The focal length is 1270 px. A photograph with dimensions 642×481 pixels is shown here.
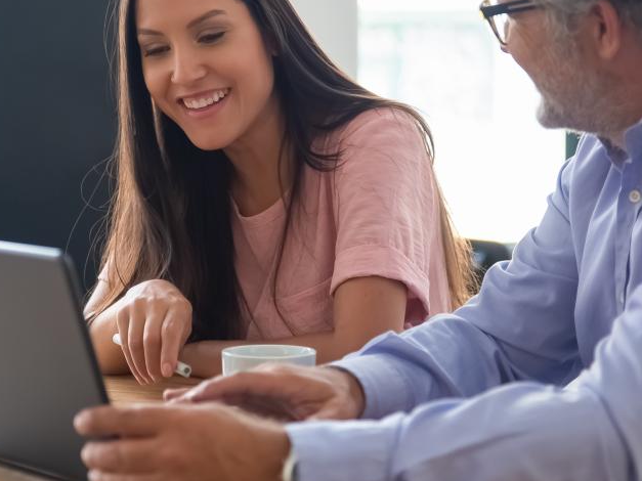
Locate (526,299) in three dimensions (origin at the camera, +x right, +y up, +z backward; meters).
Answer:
(0.26, -0.07, -1.60)

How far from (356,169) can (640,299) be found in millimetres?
946

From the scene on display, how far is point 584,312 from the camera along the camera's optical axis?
1.52 meters

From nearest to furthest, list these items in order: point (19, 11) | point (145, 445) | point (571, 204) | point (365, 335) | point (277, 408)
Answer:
point (145, 445) → point (277, 408) → point (571, 204) → point (365, 335) → point (19, 11)

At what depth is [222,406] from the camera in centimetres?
109

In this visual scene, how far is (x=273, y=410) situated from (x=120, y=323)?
0.41 metres

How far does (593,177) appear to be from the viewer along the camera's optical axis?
5.14 ft

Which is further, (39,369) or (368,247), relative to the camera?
(368,247)

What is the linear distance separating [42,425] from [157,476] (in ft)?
0.53

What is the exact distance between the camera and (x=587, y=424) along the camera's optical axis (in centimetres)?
105

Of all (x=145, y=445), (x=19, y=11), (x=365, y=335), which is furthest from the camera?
(x=19, y=11)

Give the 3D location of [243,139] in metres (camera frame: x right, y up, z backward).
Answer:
(-0.13, 0.17, -2.16)

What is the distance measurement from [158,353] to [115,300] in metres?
0.45

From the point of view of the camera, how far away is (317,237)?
6.84ft

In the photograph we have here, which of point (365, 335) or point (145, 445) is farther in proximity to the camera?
point (365, 335)

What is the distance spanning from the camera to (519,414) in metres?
1.06

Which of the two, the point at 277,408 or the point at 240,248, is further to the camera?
the point at 240,248

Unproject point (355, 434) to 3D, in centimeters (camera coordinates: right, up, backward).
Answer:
(3, -16, -107)

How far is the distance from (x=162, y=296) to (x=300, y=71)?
0.60 metres

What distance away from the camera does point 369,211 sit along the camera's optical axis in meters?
1.97

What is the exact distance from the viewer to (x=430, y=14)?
5.01 meters

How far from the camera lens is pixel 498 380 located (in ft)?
5.14

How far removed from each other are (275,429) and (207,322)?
101cm
